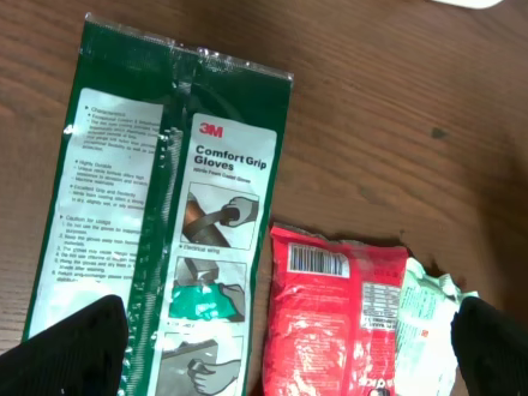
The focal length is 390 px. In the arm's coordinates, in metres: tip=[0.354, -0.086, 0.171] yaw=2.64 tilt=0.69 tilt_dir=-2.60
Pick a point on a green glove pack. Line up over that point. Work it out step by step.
Green glove pack: pixel (159, 204)
Spot straight below the gripper: (184, 264)
Error right in the image ~ -0.017 m
Error up in the image ~ 0.037 m
Image right, in the arm's axes = (cos(yaw), sin(yaw)) = (cos(2.64), sin(2.64)) = (-0.877, 0.481)
Image up, in the arm's axes = (-sin(yaw), cos(yaw)) = (-0.481, -0.877)
Move = error right * image right + error up * image up = -0.017 * (-0.877, 0.481) + 0.037 * (-0.481, -0.877) = (-0.003, -0.041) m
Target = tip + move = (0.354, -0.086) + (-0.003, -0.041) = (0.351, -0.127) m
Distance to move = sqrt((-0.003)**2 + (-0.041)**2) = 0.041 m
Already lined up (within 0.02 m)? 0.041 >= 0.02, so no
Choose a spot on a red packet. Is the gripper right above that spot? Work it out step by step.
Red packet: pixel (339, 312)
Spot straight below the gripper: (184, 264)
Error right in the image ~ 0.100 m
Error up in the image ~ -0.032 m
Image right, in the arm's axes = (cos(yaw), sin(yaw)) = (cos(2.64), sin(2.64)) = (-0.877, 0.481)
Image up, in the arm's axes = (-sin(yaw), cos(yaw)) = (-0.481, -0.877)
Move = error right * image right + error up * image up = 0.100 * (-0.877, 0.481) + (-0.032) * (-0.481, -0.877) = (-0.072, 0.076) m
Target = tip + move = (0.354, -0.086) + (-0.072, 0.076) = (0.282, -0.010) m
Distance to move = sqrt((-0.072)**2 + 0.076**2) = 0.105 m
Lined up (within 0.02 m)? 0.105 >= 0.02, so no
